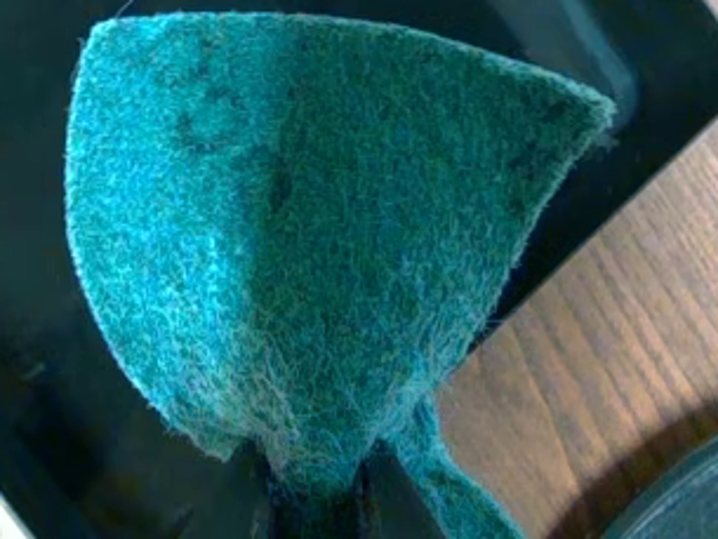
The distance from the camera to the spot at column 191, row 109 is 3.4 inches.
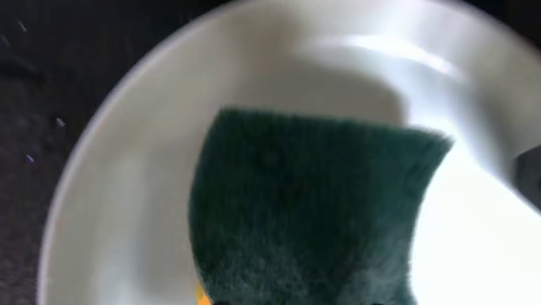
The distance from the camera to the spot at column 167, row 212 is 5.3 inches.
